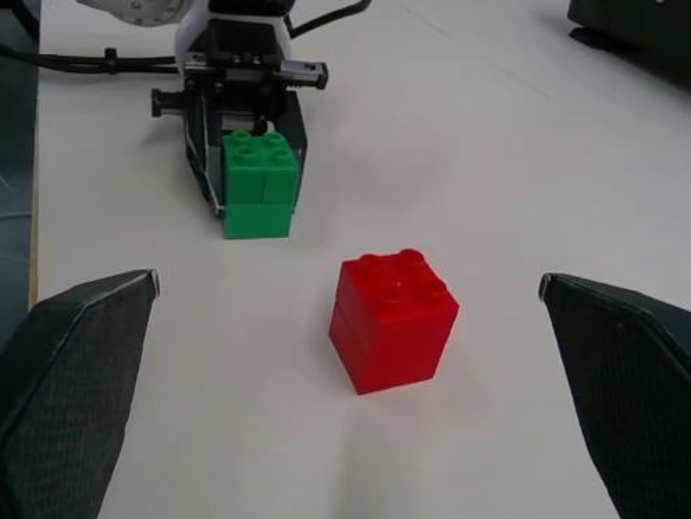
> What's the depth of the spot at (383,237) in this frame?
~11 in
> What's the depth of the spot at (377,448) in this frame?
~7 in
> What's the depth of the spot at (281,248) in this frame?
~10 in
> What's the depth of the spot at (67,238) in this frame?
~10 in
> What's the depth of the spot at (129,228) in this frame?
~10 in
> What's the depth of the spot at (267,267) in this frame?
~10 in
